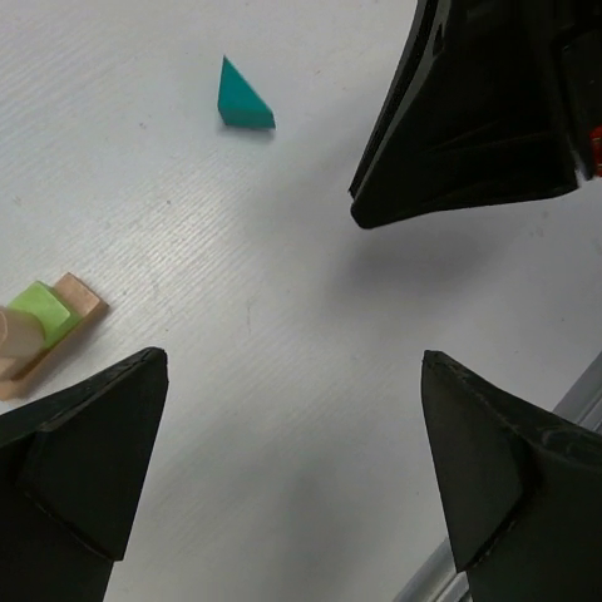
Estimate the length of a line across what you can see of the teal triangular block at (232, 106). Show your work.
True size ~ 2.6 cm
Opposite edges: (221, 116), (253, 89)
Size in the image = sqrt((253 - 221)**2 + (116 - 89)**2) = 42 px
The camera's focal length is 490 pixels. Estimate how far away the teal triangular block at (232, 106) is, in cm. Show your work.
Depth = focal length * true size / size in the image = 490 * 2.6 / 42 = 30.3 cm
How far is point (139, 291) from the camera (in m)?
0.307
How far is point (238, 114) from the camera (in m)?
0.316
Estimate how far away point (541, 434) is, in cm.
8.1
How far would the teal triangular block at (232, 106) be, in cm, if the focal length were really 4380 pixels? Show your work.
Depth = focal length * true size / size in the image = 4380 * 2.6 / 42 = 271.1 cm
